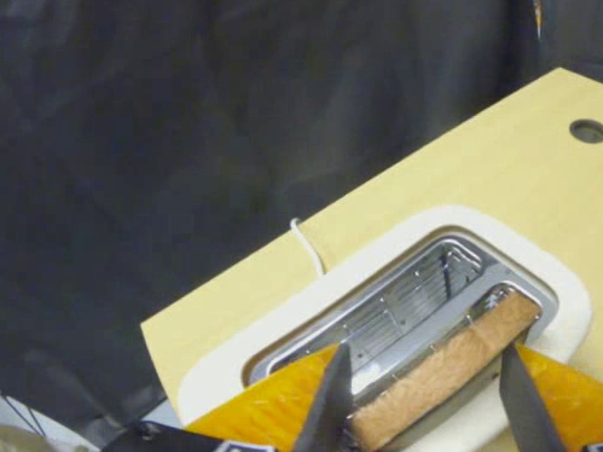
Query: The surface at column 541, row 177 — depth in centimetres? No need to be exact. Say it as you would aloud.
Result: thirty-nine centimetres
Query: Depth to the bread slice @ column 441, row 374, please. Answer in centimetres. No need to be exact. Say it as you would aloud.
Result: twelve centimetres
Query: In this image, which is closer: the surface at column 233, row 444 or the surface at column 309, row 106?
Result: the surface at column 233, row 444
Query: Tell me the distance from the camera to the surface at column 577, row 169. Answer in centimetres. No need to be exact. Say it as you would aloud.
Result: thirty-seven centimetres
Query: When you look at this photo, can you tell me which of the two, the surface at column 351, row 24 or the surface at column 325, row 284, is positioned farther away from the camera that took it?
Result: the surface at column 351, row 24
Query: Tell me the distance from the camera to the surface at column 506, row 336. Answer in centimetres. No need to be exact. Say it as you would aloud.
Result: twelve centimetres
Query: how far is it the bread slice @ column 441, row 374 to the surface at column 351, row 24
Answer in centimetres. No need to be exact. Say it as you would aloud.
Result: sixty-three centimetres
